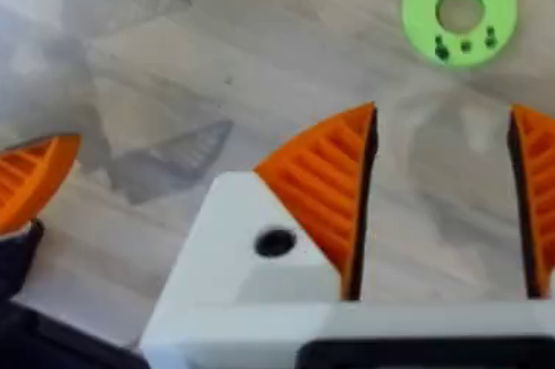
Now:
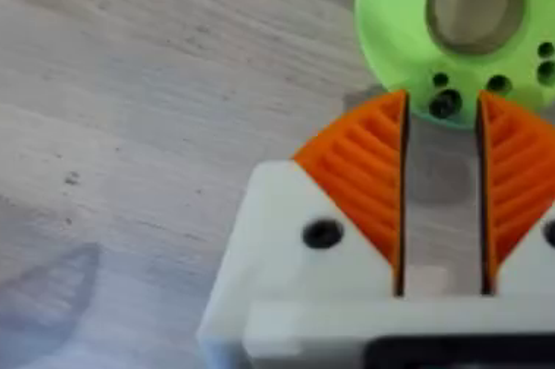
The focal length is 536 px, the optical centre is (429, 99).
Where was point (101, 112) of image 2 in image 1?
[256, 45]
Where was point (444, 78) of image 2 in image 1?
[440, 39]
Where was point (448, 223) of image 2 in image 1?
[432, 130]
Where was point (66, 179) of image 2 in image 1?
[226, 80]
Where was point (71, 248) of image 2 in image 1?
[216, 122]
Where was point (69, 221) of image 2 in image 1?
[220, 106]
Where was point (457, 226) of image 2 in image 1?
[437, 132]
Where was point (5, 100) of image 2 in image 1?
[205, 32]
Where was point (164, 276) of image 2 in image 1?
[266, 145]
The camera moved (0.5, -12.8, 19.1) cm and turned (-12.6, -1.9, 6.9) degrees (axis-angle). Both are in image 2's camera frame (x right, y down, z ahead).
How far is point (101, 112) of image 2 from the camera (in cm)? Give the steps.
Same point in image 1: (256, 45)
Lens distortion: small
Corrected for the turn = (256, 45) rotated by (12.6, 1.9, -6.9) degrees = (256, -56)
Parallax in y = -56 − 112 = -168 px
Pixels from centre = -56 − 99 = -155 px
Depth = (focal length × move down − pixels from centre × move ahead) ÷ parallax = (536 × (-12.8) − (-155) × 19.1) ÷ (-168) = (-6860.8 − (-2960.5)) ÷ (-168) = -3900.3 ÷ (-168) = 23.2 cm
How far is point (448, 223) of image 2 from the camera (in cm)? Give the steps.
Same point in image 1: (432, 130)
Lens distortion: small
Corrected for the turn = (432, 130) rotated by (12.6, 1.9, -6.9) degrees = (447, 10)
Parallax in y = 10 − 223 = -213 px
Pixels from centre = 10 − 99 = -89 px
Depth = (focal length × move down − pixels from centre × move ahead) ÷ parallax = (536 × (-12.8) − (-89) × 19.1) ÷ (-213) = (-6860.8 − (-1699.9)) ÷ (-213) = -5160.9 ÷ (-213) = 24.2 cm
